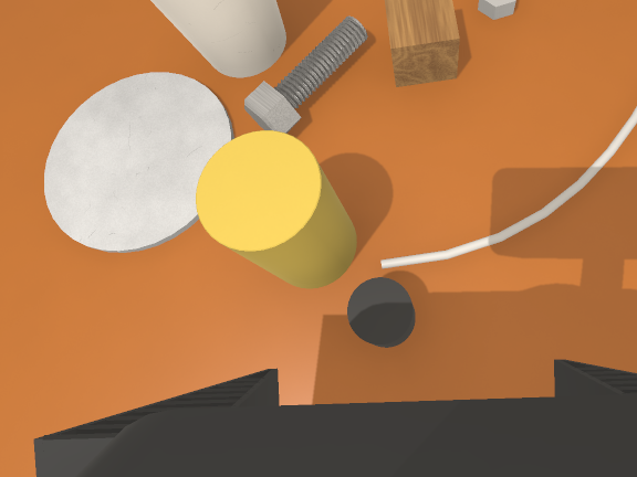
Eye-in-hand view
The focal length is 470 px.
Input: tool tip to the cylinder at (x=277, y=209), distance please
Output: My estimate: 7.2 cm.
Input: Please report the left/right offset of the coaster at (x=134, y=161) from the gripper.
Output: About 14.0 cm left, I think.
Input: How far must the jaws travel forward to reach the level of the cap at (x=382, y=313)?
Output: About 4.0 cm, forward only.
